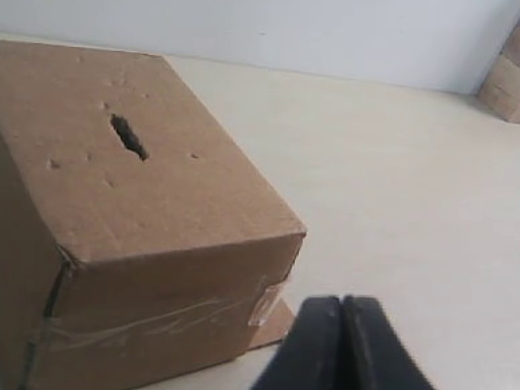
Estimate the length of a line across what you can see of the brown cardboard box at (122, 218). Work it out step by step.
Actual size ≈ 21.2 cm
Endpoints: (64, 47), (176, 374)
Apparent size = √((176 - 64)² + (374 - 47)²) = 346 px
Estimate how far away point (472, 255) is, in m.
0.63
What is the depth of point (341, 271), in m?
0.52
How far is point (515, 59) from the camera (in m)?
1.02
